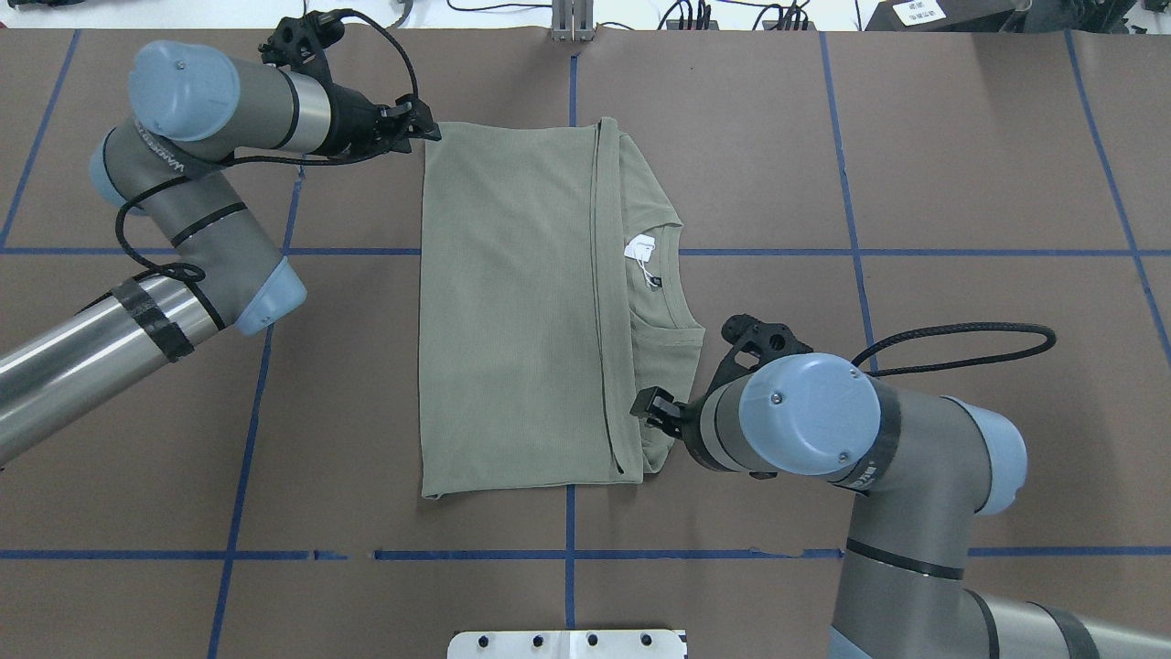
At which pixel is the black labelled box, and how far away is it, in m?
(908, 16), 1.100 m
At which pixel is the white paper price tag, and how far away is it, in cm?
(640, 248), 89.7 cm
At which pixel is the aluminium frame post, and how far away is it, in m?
(572, 20), 0.991 m
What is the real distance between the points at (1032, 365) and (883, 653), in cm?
61.0
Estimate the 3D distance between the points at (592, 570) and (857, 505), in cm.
38.6
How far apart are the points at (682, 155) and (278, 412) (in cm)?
66.6
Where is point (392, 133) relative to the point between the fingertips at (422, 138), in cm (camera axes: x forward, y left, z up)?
-10.2, 0.6, -2.4
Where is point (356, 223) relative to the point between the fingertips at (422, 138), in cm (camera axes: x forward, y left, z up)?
9.8, 11.9, -9.1
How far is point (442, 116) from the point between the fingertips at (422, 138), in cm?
19.3
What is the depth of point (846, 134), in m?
0.977
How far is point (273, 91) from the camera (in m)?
0.564
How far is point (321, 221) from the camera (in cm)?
90.8
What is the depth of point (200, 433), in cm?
80.0
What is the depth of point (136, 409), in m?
0.814
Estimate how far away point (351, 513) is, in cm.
76.8
